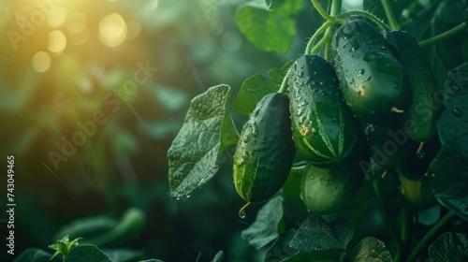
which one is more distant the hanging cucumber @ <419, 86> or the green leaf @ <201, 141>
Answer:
The green leaf.
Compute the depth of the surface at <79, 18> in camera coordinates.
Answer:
Close to 1.35 m.
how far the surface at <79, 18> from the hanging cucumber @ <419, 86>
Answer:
About 0.71 m, straight-line.
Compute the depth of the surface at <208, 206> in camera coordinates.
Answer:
It's 1.34 m away.
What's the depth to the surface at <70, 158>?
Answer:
Roughly 1.26 m.
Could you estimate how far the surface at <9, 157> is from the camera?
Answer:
It's about 1.20 m away.
